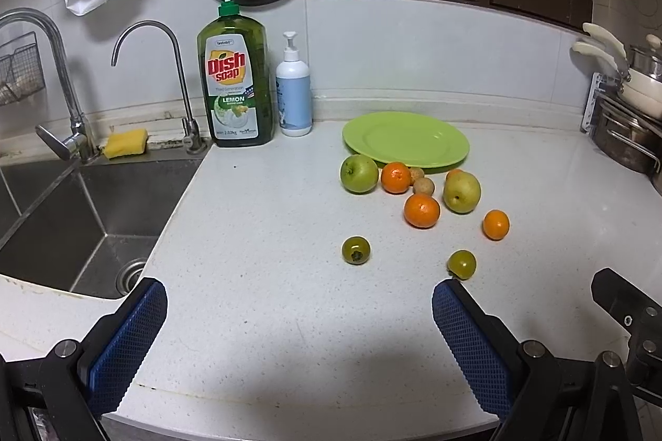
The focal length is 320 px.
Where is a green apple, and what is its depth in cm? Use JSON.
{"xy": [359, 173], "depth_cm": 39.7}
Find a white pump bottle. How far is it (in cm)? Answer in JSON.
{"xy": [294, 96], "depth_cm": 53.4}
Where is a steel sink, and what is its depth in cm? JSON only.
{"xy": [57, 221], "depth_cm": 52.6}
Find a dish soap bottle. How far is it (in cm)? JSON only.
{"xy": [234, 85], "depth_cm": 49.1}
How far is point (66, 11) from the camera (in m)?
0.509
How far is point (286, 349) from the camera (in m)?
0.241
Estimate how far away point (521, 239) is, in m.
0.321
